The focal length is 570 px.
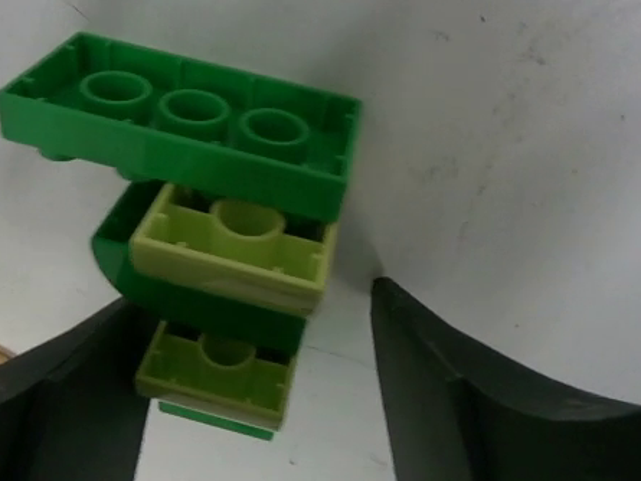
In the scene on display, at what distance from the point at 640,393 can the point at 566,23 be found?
113mm

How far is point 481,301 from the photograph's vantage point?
152mm

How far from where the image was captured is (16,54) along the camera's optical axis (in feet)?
0.402

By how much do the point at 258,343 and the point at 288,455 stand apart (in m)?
0.119

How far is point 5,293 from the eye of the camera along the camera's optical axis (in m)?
0.178

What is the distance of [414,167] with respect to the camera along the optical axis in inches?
5.06

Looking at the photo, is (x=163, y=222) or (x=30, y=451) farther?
(x=163, y=222)

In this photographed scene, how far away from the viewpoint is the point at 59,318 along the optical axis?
183 millimetres

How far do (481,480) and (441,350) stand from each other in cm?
3.0

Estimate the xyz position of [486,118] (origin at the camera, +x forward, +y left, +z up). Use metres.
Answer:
(0.119, -0.034, 0.025)

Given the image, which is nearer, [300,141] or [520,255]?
[300,141]

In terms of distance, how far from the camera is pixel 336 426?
7.84 inches

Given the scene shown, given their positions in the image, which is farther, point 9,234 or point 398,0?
point 9,234

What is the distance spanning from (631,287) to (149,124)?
119 mm

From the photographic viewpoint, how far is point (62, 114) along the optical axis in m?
0.091

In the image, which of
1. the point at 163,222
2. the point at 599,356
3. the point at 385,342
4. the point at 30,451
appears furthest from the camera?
the point at 599,356

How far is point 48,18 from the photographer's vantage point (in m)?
0.116

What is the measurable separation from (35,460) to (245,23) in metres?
0.085

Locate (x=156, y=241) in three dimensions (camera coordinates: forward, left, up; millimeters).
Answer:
(93, 27, 0)

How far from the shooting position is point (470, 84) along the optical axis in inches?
4.51

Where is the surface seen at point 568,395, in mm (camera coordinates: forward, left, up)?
(76, -32, -20)

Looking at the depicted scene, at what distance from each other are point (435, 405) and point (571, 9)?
0.074 m

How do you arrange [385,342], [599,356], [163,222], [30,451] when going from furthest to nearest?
[599,356] > [385,342] > [163,222] > [30,451]
